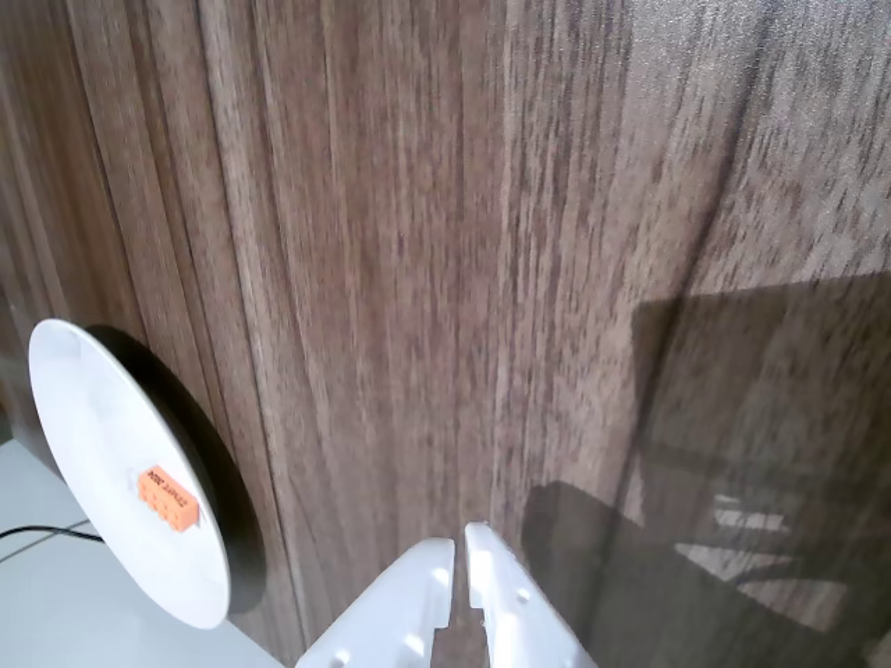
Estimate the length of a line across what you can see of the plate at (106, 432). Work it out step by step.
Physical size ≈ 18.5 cm
Edge pixels: (36, 327), (222, 619)
Apparent size = √((222 - 36)² + (619 - 327)²) = 346 px
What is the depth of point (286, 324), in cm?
17.4
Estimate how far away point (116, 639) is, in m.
0.35
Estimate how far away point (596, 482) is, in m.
0.12
